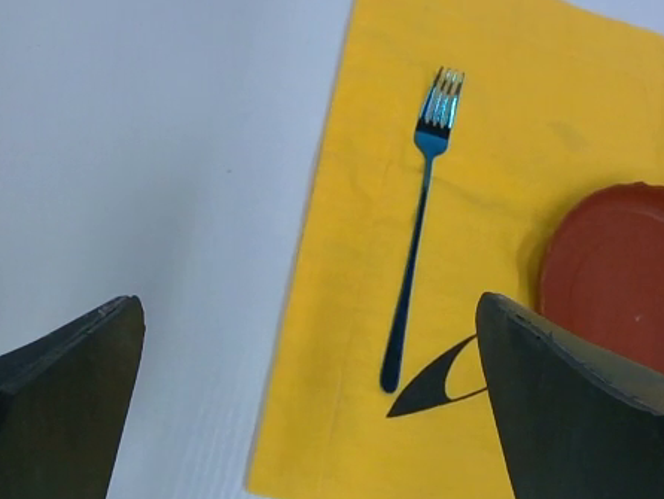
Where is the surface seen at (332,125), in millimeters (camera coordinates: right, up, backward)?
(0, 81, -381)

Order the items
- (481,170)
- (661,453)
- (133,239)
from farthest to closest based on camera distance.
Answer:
1. (481,170)
2. (133,239)
3. (661,453)

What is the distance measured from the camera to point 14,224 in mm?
323

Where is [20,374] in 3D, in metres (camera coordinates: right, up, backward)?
(-0.050, -0.020, -0.091)

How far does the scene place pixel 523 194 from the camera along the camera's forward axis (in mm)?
400

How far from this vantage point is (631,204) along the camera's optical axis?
41.4 cm

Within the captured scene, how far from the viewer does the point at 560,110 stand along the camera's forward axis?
424mm

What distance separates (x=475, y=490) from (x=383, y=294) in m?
0.126

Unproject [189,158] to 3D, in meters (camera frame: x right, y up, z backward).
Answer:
(-0.088, 0.056, -0.355)

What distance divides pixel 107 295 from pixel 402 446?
19.1 centimetres

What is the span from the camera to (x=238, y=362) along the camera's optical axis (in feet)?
1.093

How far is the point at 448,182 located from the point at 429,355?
0.375ft

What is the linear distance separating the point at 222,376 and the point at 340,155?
156mm

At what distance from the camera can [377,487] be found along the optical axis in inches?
13.16

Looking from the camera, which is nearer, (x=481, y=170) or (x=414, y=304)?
(x=414, y=304)

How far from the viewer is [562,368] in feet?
0.331

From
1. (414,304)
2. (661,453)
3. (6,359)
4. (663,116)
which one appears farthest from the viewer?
(663,116)

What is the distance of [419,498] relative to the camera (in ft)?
1.110

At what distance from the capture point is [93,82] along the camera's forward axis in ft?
1.159

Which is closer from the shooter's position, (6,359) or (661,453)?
(661,453)

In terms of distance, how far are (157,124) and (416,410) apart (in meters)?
0.235

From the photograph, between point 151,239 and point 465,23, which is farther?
point 465,23

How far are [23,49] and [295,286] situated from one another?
225mm
